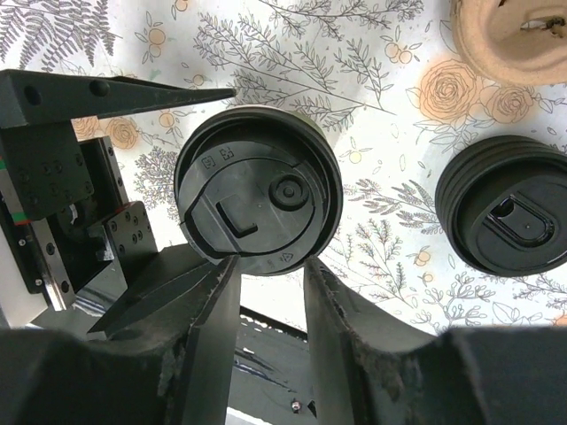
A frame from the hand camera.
Sweeping left in the camera image, does the gripper travel toward or away from the black lid @ (518, 194)?
1) toward
2) away from
=> 2) away from
In the unaltered camera image, is the black lid @ (518, 194) to the left or right of the gripper?
1) left
2) right
=> 2) right
